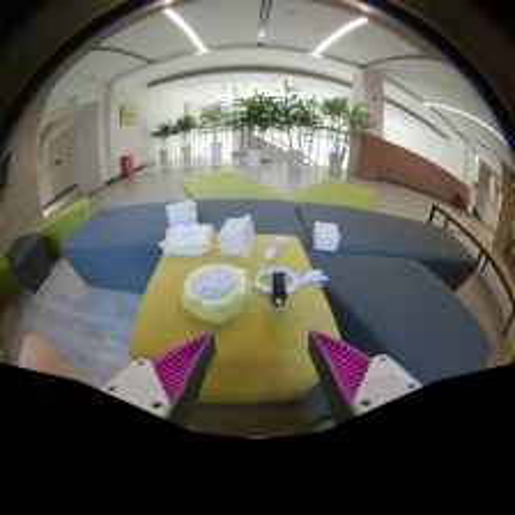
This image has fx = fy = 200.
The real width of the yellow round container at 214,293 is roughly 12.6 cm.
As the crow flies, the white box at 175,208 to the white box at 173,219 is 4.3 cm.
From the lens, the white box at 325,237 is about 64.3 cm away.
